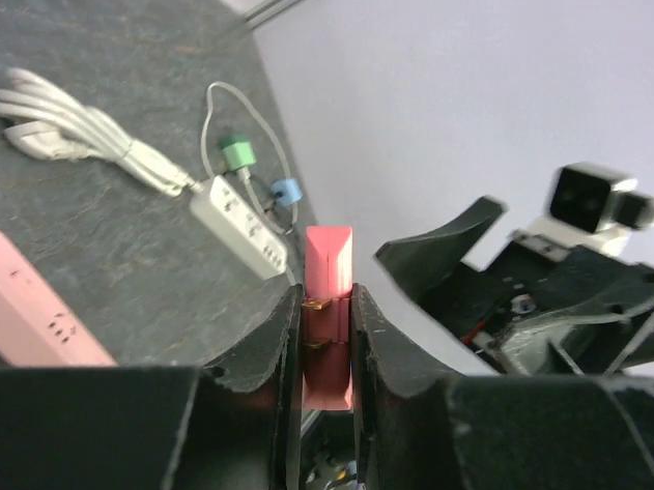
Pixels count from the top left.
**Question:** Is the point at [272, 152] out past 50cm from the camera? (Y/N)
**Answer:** Y

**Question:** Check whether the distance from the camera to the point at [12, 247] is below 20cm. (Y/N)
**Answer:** N

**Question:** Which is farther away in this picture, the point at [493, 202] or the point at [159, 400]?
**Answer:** point at [493, 202]

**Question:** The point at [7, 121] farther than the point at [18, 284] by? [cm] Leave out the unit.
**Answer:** 6.2

